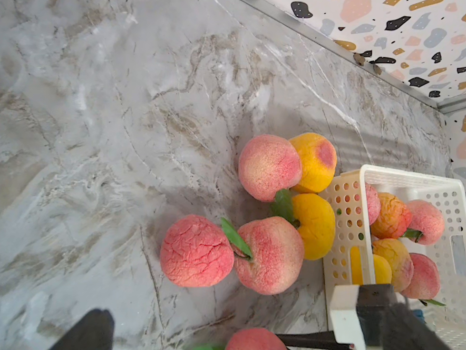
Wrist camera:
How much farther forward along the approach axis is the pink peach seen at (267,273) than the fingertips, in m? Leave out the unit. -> 0.155
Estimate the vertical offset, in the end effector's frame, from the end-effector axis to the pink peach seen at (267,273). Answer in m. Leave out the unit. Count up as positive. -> -0.153
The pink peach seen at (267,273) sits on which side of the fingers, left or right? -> right
